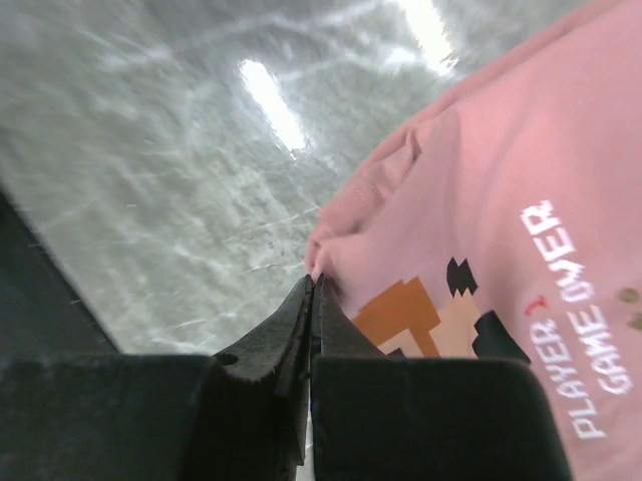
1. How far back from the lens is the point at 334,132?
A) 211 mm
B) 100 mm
A
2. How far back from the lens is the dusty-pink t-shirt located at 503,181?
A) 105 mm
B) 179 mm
B
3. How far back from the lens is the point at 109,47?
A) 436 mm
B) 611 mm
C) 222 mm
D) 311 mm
C
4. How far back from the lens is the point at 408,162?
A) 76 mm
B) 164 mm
B
